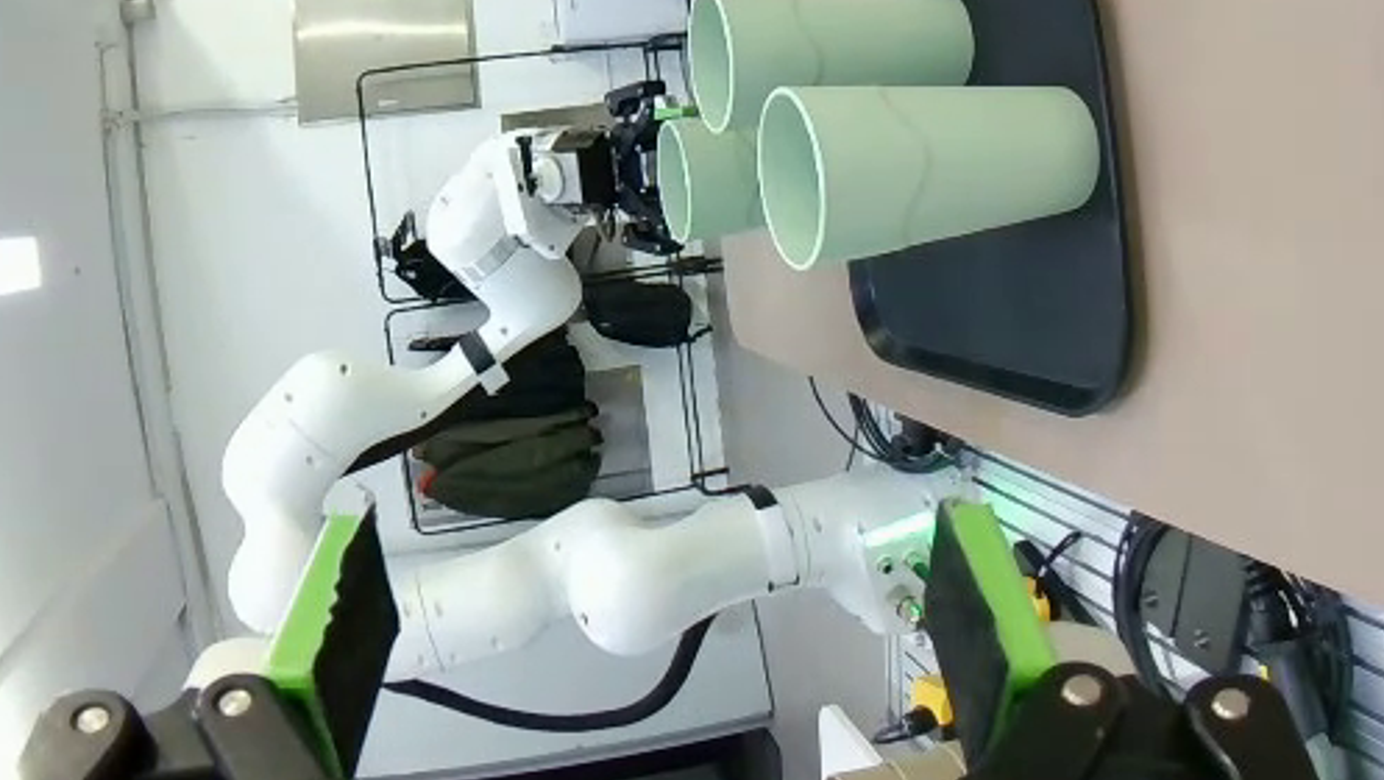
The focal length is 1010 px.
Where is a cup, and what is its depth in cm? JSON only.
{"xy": [870, 171], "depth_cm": 43.4}
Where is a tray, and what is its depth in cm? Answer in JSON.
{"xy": [1020, 310], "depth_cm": 56.9}
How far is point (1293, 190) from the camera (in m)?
0.346
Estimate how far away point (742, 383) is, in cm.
412.9
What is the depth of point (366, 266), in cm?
415.7
